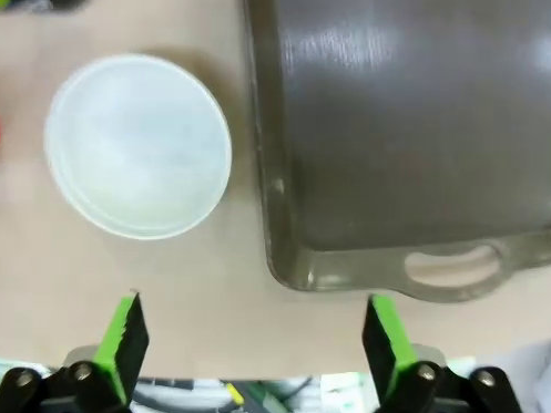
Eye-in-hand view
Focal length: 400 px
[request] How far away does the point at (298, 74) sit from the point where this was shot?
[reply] 24.6 centimeters
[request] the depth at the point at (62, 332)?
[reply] 34.7 centimeters
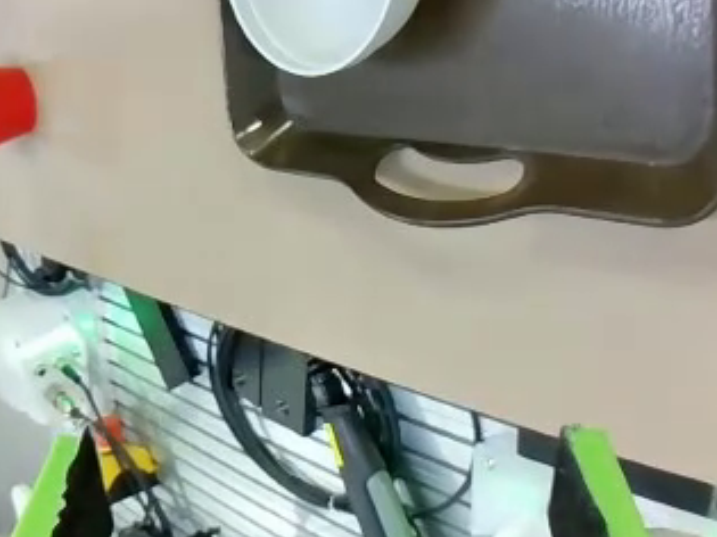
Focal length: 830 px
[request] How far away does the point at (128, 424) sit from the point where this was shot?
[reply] 105.7 centimeters
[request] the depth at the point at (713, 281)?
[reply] 32.4 centimeters
